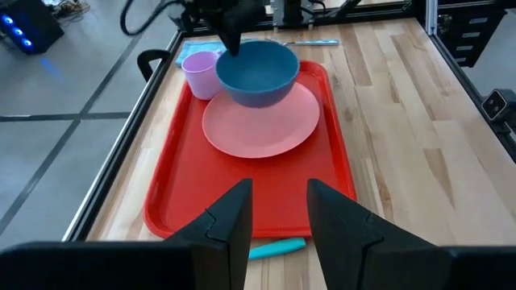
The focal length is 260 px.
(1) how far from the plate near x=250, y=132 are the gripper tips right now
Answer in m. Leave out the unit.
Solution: 0.434
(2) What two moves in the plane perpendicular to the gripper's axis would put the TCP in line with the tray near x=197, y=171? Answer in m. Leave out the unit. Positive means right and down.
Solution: (-0.129, 0.159)
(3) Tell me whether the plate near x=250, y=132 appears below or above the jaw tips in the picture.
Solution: above
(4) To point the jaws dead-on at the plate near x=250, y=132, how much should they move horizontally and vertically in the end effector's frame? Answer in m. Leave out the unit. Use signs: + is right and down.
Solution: (-0.031, 0.100)
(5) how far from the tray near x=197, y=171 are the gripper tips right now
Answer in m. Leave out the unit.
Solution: 0.410
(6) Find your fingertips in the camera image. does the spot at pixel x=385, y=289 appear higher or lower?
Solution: lower
